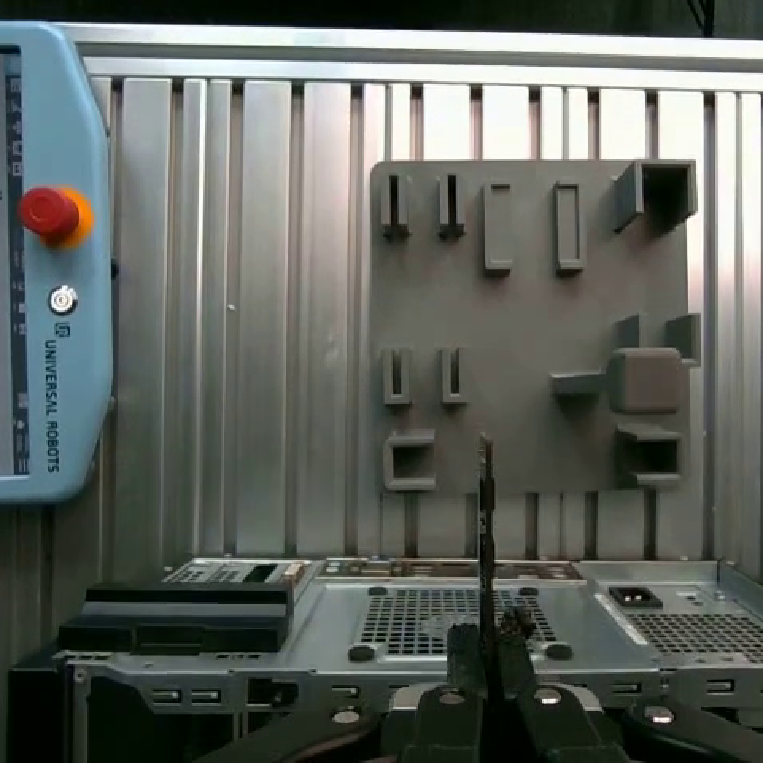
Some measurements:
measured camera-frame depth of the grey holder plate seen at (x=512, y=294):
41 cm
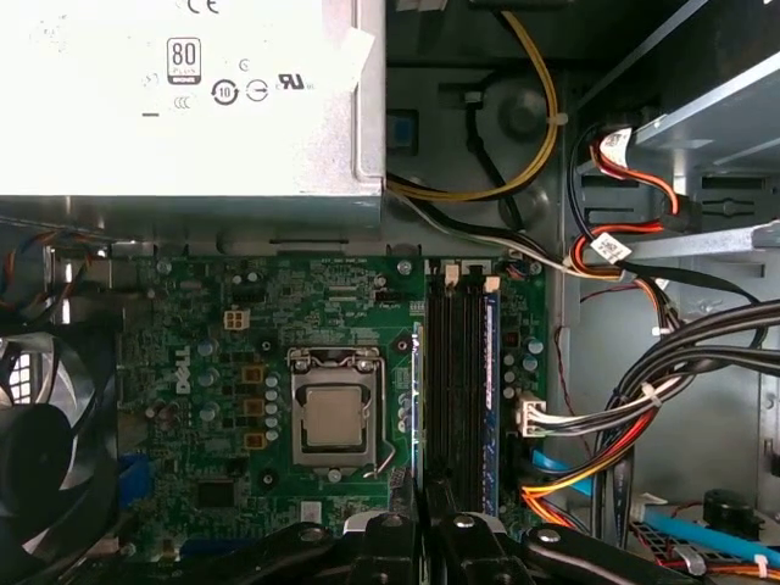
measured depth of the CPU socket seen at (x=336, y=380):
26 cm
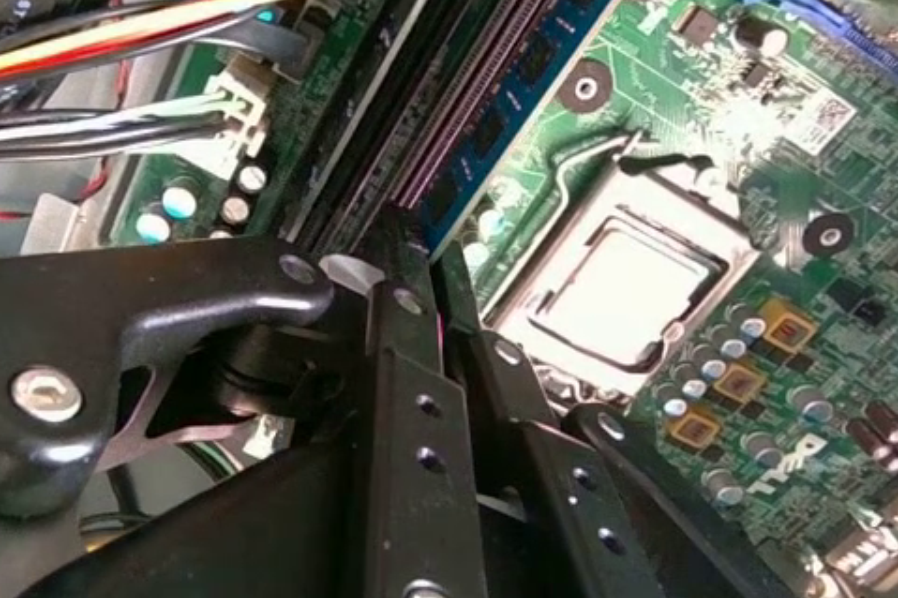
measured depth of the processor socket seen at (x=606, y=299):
19 cm
